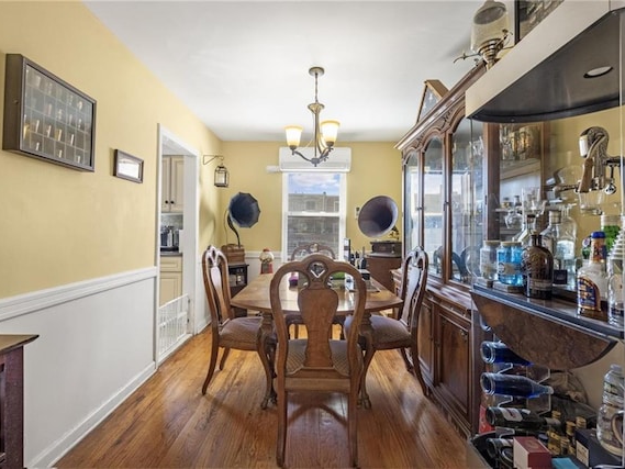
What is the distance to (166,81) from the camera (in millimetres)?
2771

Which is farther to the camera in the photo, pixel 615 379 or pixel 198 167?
pixel 198 167

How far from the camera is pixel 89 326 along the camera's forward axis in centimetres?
190

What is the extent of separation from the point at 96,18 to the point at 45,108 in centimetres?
79

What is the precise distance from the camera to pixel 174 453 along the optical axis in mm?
1707

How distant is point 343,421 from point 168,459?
0.97 metres

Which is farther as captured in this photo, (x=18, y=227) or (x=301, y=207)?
(x=301, y=207)

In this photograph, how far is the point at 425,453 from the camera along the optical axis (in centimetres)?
174

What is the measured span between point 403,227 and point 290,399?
6.23 ft

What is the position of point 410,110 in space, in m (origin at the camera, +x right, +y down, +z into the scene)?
(0.99, -1.26, 3.41)

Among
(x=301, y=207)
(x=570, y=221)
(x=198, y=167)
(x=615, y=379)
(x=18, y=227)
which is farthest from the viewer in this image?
(x=301, y=207)

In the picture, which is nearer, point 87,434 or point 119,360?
point 87,434

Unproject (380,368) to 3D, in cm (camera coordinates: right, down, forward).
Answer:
(58, 113, 283)

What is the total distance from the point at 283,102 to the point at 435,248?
1.94m

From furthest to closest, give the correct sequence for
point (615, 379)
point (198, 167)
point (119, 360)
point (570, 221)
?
point (198, 167)
point (119, 360)
point (570, 221)
point (615, 379)

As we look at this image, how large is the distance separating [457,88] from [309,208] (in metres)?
3.03

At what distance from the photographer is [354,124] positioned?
3.88 meters

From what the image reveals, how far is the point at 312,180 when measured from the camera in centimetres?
474

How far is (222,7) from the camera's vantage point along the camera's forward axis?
1.80m

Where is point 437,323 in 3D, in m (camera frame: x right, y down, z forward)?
(0.81, 0.57, 2.16)

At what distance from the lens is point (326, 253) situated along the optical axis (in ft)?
12.0

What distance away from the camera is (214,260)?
2.43 metres

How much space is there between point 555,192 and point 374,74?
180 cm
